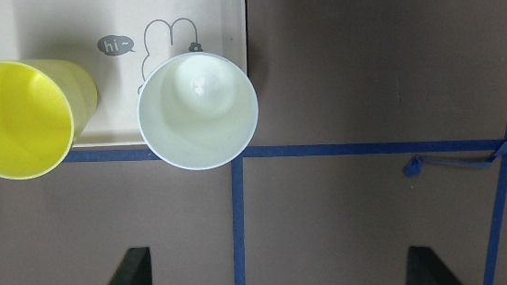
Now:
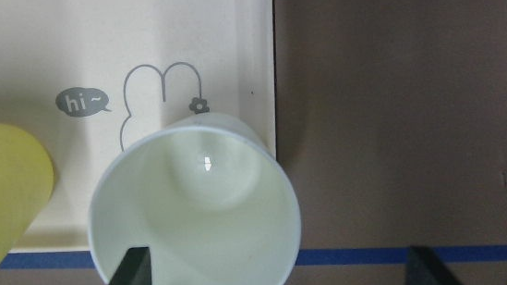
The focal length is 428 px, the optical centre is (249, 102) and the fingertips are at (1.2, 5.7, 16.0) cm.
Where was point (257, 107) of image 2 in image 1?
[234, 49]
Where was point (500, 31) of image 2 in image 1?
out of view
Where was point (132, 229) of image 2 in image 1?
[157, 121]
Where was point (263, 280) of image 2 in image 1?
[235, 147]
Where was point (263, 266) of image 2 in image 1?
[237, 140]
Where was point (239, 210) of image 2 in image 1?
[223, 117]
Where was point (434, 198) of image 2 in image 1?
[353, 110]
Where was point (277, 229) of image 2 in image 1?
[247, 120]
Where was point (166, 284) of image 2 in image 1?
[179, 151]
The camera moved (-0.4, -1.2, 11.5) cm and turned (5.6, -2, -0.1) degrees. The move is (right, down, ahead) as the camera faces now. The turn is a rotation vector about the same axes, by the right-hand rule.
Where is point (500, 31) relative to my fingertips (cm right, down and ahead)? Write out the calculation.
Same point in image 1: out of view, so can't triangulate
Depth by eye ≈ 22.8 cm
Right of the camera = (x - centre x) * depth / focal length = (500 - 249) * 22.8 / 428 = 13.4 cm
Down from the camera = (y - centre y) * depth / focal length = (31 - 102) * 22.8 / 428 = -3.8 cm
From the fingertips = (right, down, depth) - fingertips = (13.4, -3.8, 22.8) - (1.2, 5.7, 16.0) = (12.2, -9.5, 6.8) cm
Would the fingertips close on that exact spot? no
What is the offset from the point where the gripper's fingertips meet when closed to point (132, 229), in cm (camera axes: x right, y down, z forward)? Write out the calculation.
Same point in image 1: (157, 121)
Lens distortion: small
With the camera's turn undone = (157, 121) rotated by (-5.6, 2, 0.1) degrees = (172, 163)
Shift in y = 163 - 229 = -66 px
Pixels from centre = 163 - 102 = 61 px
Depth = (focal length * move down - pixels from centre * move ahead) / shift = (428 * (-1.2) - 61 * 11.5) / (-66) = (-513.6 - 701.5) / (-66) = -1215.1 / (-66) = 18.4 cm
Right of the camera = (x - centre x) * depth / focal length = (132 - 249) * 18.4 / 428 = -5.0 cm
Down from the camera = (y - centre y) * depth / focal length = (229 - 102) * 18.4 / 428 = 5.5 cm
From the fingertips = (right, down, depth) - fingertips = (-5.0, 5.5, 18.4) - (1.2, 5.7, 16.0) = (-6.2, -0.2, 2.4) cm
Would the fingertips close on that exact spot? no
